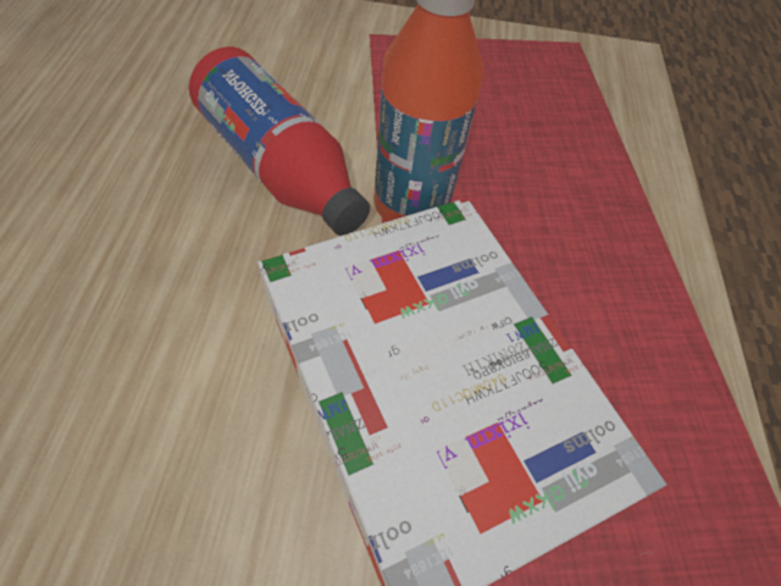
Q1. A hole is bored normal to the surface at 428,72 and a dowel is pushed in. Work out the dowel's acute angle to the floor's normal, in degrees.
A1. 64 deg

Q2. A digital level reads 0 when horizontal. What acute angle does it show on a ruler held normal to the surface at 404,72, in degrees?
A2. 26 deg

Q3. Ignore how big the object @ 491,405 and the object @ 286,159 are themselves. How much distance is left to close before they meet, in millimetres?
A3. 11 mm

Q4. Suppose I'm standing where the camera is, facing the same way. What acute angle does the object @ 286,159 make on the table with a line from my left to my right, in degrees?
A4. 51 deg

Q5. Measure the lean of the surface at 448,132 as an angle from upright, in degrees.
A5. 0 deg

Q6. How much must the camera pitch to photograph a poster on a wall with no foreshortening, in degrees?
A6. 57 deg

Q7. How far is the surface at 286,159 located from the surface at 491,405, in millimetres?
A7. 197 mm

